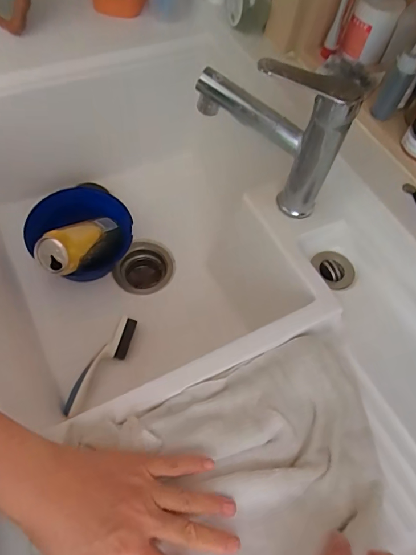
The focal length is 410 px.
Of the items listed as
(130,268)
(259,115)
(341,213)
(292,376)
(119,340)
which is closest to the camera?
(292,376)

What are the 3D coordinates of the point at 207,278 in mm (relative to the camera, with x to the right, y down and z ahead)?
(-2, 2, 721)

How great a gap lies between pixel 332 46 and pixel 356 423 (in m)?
0.55

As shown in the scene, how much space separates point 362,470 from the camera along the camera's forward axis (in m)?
0.39

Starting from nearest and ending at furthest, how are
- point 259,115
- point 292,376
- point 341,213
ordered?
point 292,376, point 259,115, point 341,213

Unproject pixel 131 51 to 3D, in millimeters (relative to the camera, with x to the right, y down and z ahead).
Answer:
(-129, -381, 686)

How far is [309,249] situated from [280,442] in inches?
10.58

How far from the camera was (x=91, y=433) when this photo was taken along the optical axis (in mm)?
385

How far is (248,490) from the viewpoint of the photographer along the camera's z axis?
0.38 meters

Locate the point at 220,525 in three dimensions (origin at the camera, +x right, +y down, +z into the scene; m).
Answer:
(0.011, 0.222, 0.364)

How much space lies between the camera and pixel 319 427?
1.343 ft

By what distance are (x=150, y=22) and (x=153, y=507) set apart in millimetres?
769

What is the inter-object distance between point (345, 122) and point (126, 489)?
0.41 meters

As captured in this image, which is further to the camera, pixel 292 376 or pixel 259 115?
pixel 259 115

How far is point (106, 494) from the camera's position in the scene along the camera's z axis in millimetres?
321

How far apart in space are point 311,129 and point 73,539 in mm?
443

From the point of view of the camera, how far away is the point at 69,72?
666 millimetres

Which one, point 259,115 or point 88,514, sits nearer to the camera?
point 88,514

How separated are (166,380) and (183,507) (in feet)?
0.40

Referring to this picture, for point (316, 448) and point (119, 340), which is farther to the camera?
point (119, 340)

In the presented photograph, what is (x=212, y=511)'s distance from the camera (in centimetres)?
35.4

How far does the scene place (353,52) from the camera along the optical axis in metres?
0.62

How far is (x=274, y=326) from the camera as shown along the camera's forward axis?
1.528 ft
